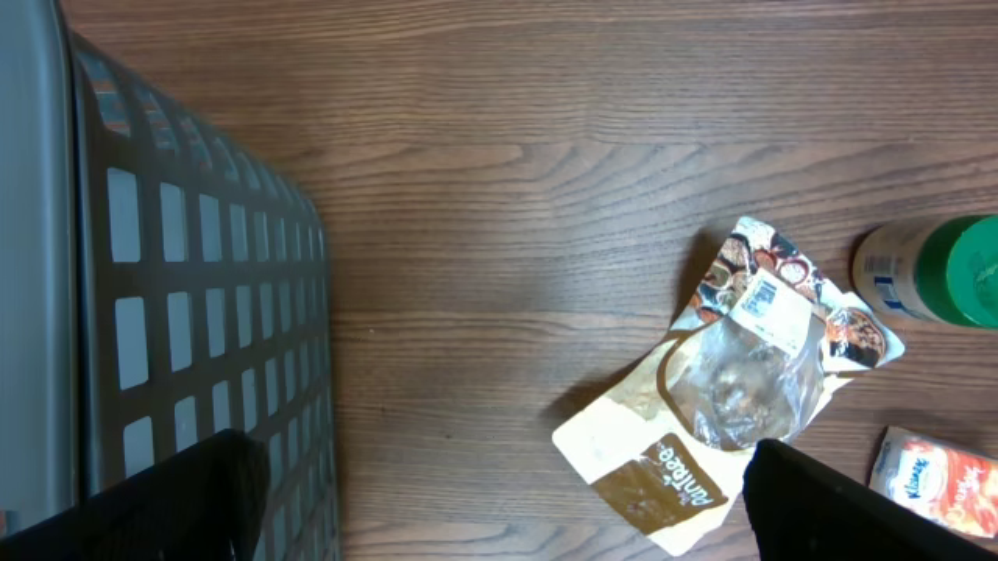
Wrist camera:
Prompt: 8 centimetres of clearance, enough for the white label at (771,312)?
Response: Yes.

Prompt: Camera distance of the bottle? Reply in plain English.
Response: Approximately 29.2 centimetres.

